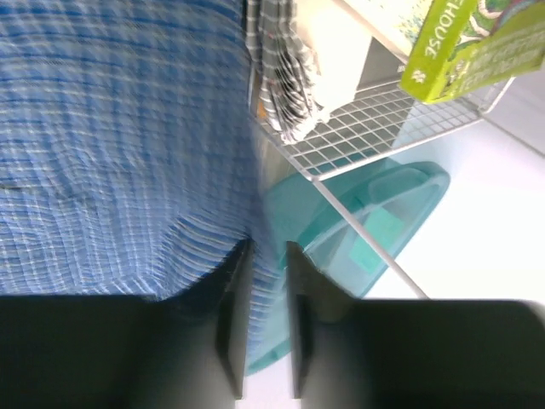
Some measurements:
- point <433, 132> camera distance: 259 mm.
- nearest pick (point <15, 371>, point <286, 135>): Point <15, 371>.
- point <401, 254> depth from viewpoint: 486 mm.
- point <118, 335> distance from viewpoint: 32 mm.
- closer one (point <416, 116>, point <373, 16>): Point <373, 16>.
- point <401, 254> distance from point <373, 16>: 383 mm.
